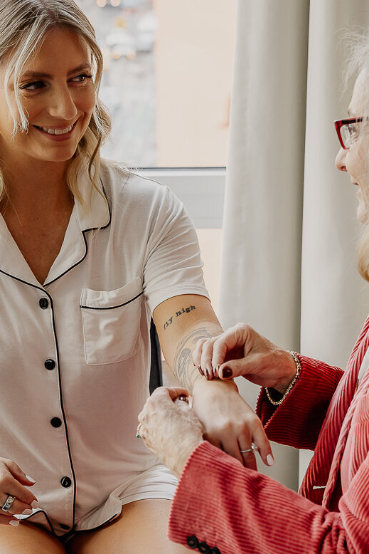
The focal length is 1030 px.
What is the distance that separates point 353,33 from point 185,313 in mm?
754

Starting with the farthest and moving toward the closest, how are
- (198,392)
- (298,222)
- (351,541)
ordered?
(298,222) → (198,392) → (351,541)

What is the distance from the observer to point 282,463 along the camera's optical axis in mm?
2393

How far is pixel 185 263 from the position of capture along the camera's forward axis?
1886 mm

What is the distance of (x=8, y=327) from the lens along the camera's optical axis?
5.86 ft

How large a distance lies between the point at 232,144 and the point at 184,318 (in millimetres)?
595

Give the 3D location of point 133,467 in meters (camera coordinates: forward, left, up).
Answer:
(1.88, 0.10, -0.35)

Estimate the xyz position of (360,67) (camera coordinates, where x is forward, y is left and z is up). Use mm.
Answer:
(1378, -230, 271)

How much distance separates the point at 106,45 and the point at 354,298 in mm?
960

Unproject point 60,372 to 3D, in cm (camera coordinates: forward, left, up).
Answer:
(181, 22, -17)

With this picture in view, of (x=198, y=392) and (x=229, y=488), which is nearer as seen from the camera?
(x=229, y=488)

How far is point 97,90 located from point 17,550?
80 centimetres

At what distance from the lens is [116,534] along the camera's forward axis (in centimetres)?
174

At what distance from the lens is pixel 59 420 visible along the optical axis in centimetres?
180

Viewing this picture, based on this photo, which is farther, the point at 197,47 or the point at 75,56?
the point at 197,47

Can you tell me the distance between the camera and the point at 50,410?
1.81 m

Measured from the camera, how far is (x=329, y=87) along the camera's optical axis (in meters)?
2.20

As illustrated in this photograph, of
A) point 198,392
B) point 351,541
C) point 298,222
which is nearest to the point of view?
point 351,541

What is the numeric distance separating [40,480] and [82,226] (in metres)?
0.46

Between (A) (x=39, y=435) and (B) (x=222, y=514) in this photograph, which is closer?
(B) (x=222, y=514)

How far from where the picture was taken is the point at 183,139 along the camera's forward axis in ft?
8.90

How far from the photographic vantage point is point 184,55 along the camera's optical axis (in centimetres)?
266

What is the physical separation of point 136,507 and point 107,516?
54mm
